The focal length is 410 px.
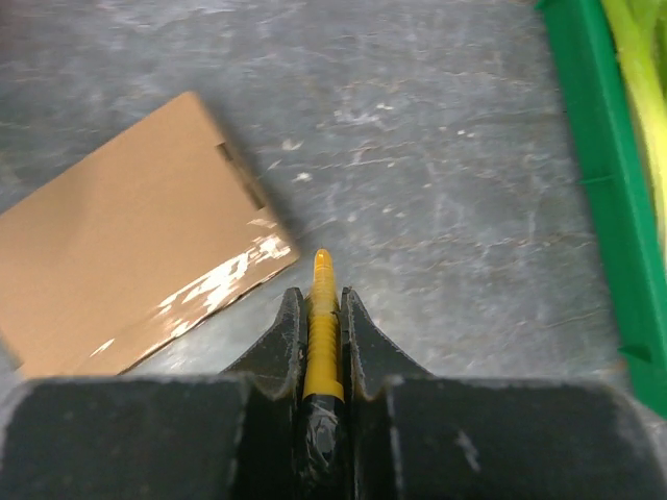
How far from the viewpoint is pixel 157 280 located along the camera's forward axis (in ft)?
0.868

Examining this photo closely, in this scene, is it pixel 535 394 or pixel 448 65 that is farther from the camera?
pixel 448 65

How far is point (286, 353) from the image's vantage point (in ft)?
0.294

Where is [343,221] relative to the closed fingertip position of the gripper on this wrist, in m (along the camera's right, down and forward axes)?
(0.011, -0.039, 0.147)

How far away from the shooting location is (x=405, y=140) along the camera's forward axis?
0.292 meters

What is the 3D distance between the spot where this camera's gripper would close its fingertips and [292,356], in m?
0.061

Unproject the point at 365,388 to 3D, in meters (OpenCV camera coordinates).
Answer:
(0.006, 0.023, 0.067)

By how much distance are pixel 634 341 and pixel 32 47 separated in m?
0.474

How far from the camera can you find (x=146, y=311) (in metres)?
0.266

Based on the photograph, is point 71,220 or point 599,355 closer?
point 71,220

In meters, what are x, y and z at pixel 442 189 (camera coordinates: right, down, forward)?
(0.080, -0.045, 0.294)

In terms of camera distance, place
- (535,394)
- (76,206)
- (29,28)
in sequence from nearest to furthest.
(535,394)
(76,206)
(29,28)

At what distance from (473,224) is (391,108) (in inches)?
4.03

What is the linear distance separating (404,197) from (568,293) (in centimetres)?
14.0

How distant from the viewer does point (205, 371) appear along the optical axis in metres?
0.303

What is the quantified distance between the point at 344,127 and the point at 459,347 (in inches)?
7.14

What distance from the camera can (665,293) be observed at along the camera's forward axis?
0.777 feet

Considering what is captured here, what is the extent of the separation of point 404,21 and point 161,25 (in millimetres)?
174

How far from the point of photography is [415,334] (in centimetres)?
30.0

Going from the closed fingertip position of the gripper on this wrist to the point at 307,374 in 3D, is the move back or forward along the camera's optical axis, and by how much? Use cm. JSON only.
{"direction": "back", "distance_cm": 5.4}

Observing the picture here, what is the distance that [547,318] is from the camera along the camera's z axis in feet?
0.982

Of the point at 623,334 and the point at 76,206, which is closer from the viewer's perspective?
the point at 76,206

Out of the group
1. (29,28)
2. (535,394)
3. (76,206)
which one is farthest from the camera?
(29,28)

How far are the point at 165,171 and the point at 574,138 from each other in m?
0.283

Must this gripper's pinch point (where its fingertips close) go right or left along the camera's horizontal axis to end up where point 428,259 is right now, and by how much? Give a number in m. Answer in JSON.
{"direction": "right", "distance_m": 0.073}

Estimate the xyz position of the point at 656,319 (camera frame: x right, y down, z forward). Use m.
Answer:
(0.192, 0.041, 0.239)

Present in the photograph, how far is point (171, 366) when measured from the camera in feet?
0.994
